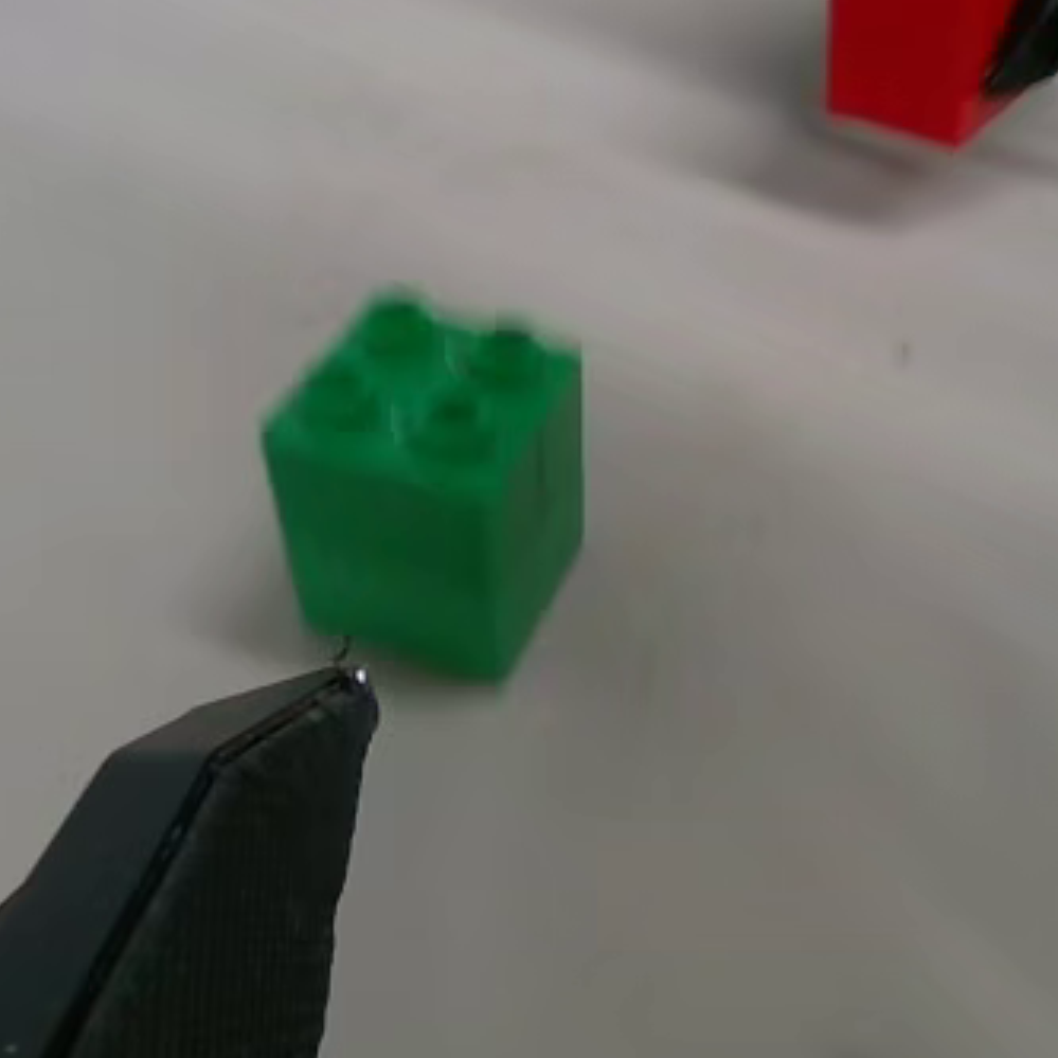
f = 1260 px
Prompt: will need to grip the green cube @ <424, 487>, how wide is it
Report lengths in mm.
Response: It's about 49 mm across.

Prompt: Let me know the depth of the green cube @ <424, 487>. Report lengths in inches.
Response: Estimated at 6.3 in.

